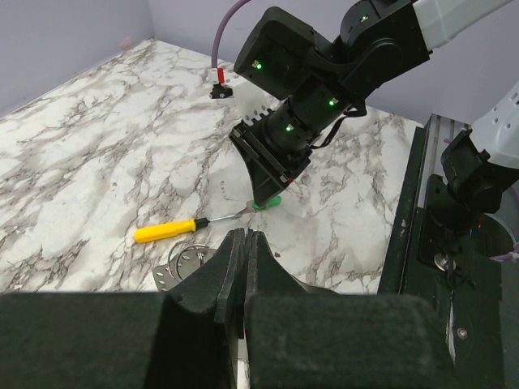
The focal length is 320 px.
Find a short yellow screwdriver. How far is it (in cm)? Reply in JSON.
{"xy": [168, 230], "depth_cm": 43.0}
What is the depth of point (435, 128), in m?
0.671
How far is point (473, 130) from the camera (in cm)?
39.4
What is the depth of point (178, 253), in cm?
42.5
